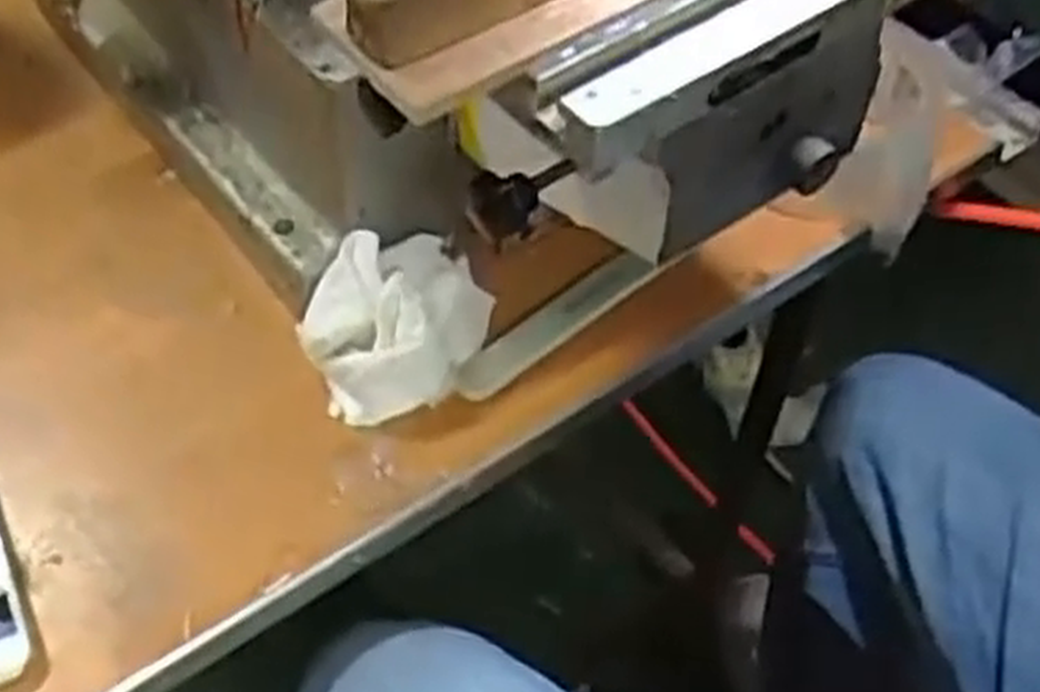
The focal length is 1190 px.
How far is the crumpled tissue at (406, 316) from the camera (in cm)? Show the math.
Opposite edges: (369, 230), (369, 427)
Actual size: about 9.8 cm
Size in pixels = 427 - 230 = 197 px
Distance = focal length * actual size / size in pixels = 1190 * 9.8 / 197 = 59.2 cm
